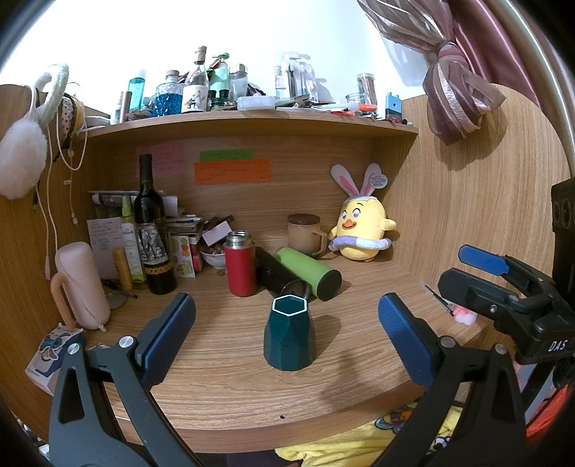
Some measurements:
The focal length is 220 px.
The segment joining the yellow chick plush near (x=363, y=230) and the lidded brown mug near (x=306, y=234) has a length of 151 millimeters.
The segment joining the dark green cup near (x=289, y=332) and the round dark lid near (x=295, y=289) has a length of 157 millimeters.
The segment joining the wooden desk near (x=230, y=388) and the green tumbler near (x=310, y=273) has a length of 265 millimeters.
The segment joining the wine bottle near (x=153, y=234) and the red flask near (x=240, y=268) has a length of 191 millimeters.
From the image, the width of the red flask near (x=240, y=268) is estimated at 59 millimeters.
